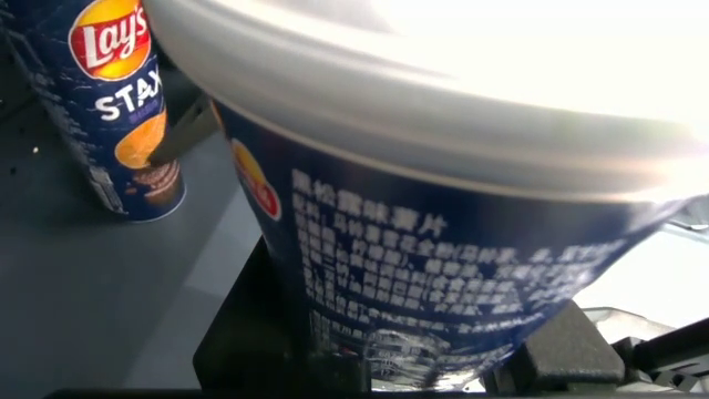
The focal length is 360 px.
### Distance from camera to the point at (147, 165): does it exceed 52 cm? (yes/no)
no

### How far is the point at (131, 169) from where the picture was taken (cm)?
25.1 cm

